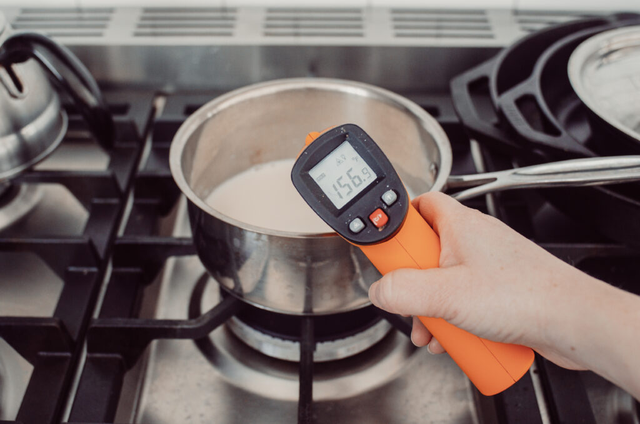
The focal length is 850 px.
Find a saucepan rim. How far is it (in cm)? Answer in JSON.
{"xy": [294, 85], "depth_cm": 52.4}
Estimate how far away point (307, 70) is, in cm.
63.7
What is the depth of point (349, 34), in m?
0.64
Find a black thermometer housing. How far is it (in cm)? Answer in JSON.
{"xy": [351, 182], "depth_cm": 41.5}
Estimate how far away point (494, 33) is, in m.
0.65
